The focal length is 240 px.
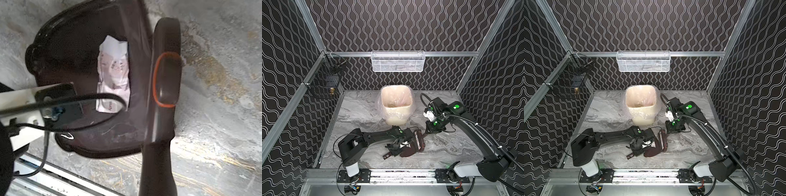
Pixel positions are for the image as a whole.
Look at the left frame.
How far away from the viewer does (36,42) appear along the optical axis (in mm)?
298

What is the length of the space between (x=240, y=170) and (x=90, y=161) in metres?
0.206

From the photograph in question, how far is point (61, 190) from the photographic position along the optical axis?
15.02 inches

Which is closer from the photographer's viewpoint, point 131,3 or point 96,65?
point 131,3

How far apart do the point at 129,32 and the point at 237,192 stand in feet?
0.734

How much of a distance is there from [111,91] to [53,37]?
3.33 inches

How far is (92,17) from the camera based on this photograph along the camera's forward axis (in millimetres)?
286

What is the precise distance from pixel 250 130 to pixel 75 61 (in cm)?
21.8

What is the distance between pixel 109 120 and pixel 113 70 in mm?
60

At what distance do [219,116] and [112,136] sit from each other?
13.8cm

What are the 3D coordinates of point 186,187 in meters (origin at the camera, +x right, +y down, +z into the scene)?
(0.075, 0.113, 0.305)

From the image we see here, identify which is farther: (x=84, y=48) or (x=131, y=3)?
(x=84, y=48)

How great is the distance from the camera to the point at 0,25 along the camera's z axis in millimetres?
354

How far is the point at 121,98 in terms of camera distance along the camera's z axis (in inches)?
11.61

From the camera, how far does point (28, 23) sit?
13.32 inches

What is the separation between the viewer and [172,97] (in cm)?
14.8

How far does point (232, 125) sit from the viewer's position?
0.887 ft

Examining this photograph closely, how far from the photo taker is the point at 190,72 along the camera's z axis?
0.277 metres

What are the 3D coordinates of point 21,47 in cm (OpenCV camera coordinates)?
(-14.2, -5.9, 35.0)

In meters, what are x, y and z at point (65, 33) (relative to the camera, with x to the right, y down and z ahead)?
(-0.072, -0.066, 0.296)
